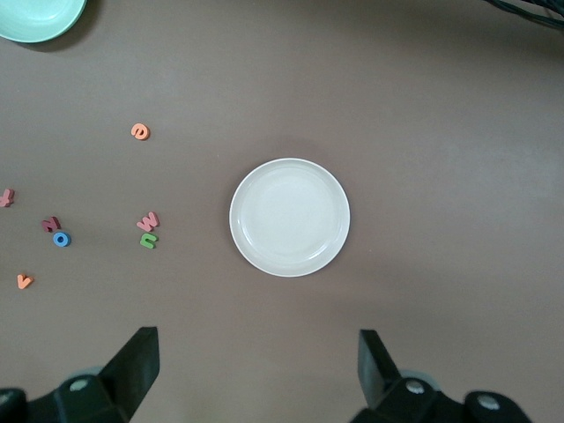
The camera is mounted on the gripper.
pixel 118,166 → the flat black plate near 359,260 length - no flat black plate visible
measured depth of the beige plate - 58 cm
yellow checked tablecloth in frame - false
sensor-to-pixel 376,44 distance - 55 cm
